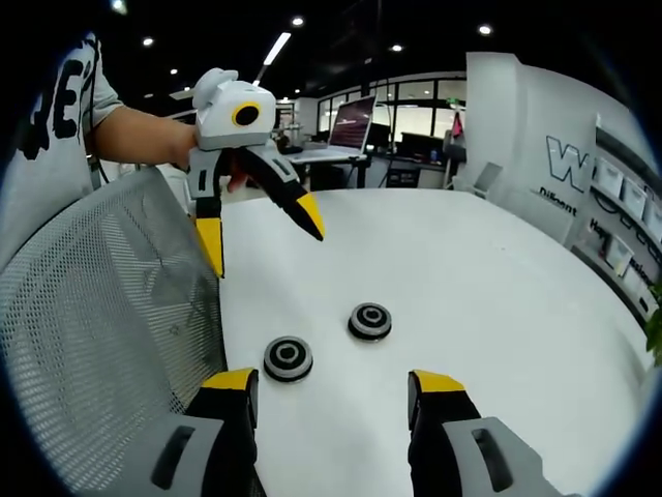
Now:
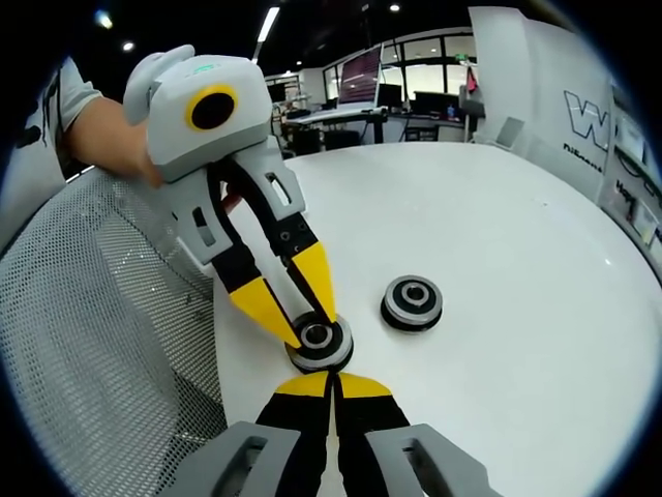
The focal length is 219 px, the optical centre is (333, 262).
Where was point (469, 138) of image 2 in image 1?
[448, 181]
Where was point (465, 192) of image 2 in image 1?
[428, 238]
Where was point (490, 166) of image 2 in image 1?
[459, 213]
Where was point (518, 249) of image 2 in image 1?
[465, 287]
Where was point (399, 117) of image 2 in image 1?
[384, 158]
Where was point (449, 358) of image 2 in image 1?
[395, 360]
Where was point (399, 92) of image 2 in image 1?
[388, 132]
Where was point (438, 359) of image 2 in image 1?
[386, 360]
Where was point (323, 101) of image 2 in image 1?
[313, 133]
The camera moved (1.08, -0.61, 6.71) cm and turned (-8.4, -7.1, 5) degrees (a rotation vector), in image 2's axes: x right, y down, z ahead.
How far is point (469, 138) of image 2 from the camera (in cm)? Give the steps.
Same point in image 1: (448, 181)
Lens distortion: too large to triangulate
Depth ≈ 177.6 cm
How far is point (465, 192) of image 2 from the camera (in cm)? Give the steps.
Same point in image 1: (428, 238)
Lens distortion: too large to triangulate
Depth ≈ 31.4 cm
